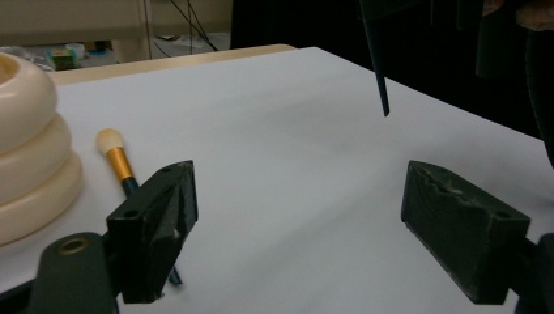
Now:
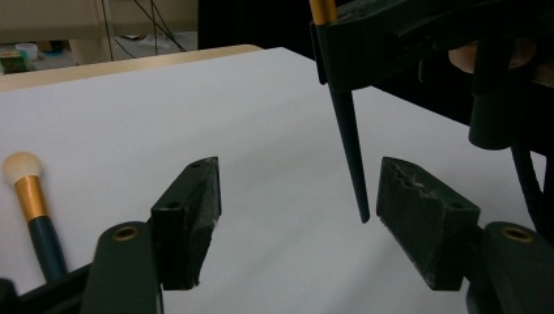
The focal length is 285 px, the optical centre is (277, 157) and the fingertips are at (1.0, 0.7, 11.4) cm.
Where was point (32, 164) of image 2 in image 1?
[117, 138]
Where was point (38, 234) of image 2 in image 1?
[130, 190]
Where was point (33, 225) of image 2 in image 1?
[125, 183]
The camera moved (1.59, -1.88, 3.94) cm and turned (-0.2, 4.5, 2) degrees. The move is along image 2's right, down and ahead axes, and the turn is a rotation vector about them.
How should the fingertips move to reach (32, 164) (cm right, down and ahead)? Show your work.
In image 1: (117, 138)
Lens distortion: small
With the camera's turn undone = (117, 138) rotated by (0.2, -4.5, -2) degrees = (85, 142)
Parallax in x = 85 - 32 = 53 px
Pixels from centre = 85 - 277 = -192 px
Depth = (focal length * move right - pixels from centre * move ahead) / parallax = (285 * 1.59 - (-192) * 3.94) / 53 = (453.15 - (-756.48)) / 53 = 1209.63 / 53 = 22.8 cm
Right of the camera ≈ -19.9 cm
Down from the camera ≈ 0.6 cm
Offset = (right, down, depth) - fingertips = (-19.9, 0.6, 22.8) - (1.0, 0.7, 11.4) = (-20.9, -0.1, 11.4) cm
Between the fingers? no
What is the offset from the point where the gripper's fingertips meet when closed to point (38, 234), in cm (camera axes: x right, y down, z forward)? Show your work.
In image 1: (130, 190)
Lens distortion: small
With the camera's turn undone = (130, 190) rotated by (0.2, -4.5, -2) degrees = (102, 196)
Parallax in x = 102 - 38 = 64 px
Pixels from centre = 102 - 277 = -175 px
Depth = (focal length * move right - pixels from centre * move ahead) / parallax = (285 * 1.59 - (-175) * 3.94) / 64 = (453.15 - (-689.5)) / 64 = 1142.65 / 64 = 17.9 cm
Right of the camera ≈ -15.2 cm
Down from the camera ≈ 4.9 cm
Offset = (right, down, depth) - fingertips = (-15.2, 4.9, 17.9) - (1.0, 0.7, 11.4) = (-16.2, 4.2, 6.5) cm
Between the fingers? no
